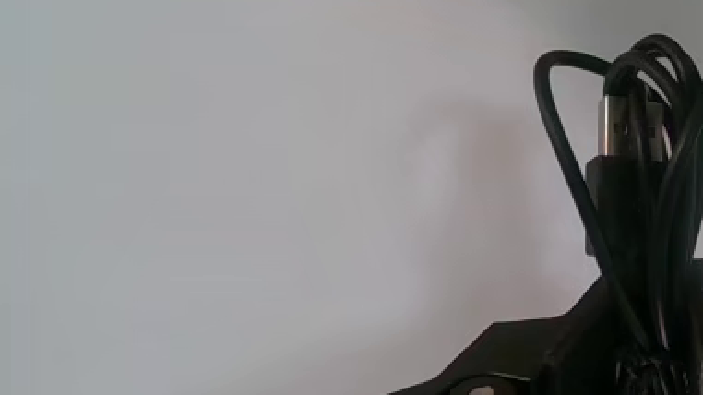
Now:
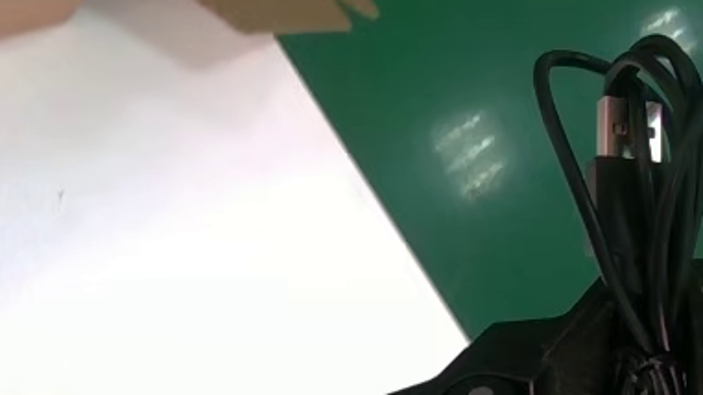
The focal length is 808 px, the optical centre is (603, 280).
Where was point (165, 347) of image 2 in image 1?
out of view
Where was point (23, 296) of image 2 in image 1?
out of view
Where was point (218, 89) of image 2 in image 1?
out of view
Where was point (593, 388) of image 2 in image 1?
on the gripper
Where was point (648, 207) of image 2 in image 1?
on the gripper
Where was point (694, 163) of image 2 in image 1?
on the gripper
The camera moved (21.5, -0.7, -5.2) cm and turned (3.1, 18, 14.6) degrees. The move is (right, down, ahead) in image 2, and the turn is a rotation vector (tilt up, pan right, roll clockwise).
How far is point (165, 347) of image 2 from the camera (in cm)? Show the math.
Match in image 1: out of view, so can't triangulate
Depth ≈ 33.9 cm
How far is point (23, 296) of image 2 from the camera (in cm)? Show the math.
Match in image 1: out of view, so can't triangulate
Depth ≈ 31.1 cm
